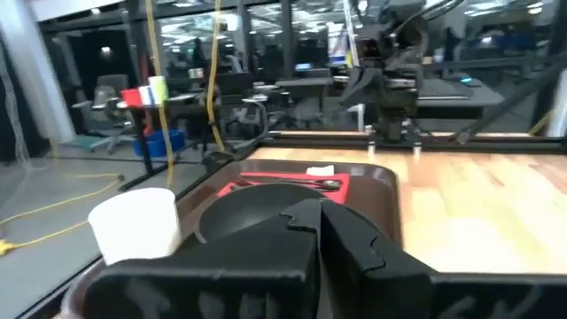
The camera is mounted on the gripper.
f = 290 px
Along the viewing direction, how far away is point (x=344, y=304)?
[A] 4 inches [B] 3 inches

B

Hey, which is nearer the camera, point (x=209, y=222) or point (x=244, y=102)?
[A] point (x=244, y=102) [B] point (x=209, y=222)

B

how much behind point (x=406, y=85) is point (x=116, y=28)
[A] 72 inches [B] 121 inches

B

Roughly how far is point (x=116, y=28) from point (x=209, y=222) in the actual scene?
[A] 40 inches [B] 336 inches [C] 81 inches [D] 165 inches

D

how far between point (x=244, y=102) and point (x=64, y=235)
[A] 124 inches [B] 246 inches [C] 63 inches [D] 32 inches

C

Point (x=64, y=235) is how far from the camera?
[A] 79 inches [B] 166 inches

A

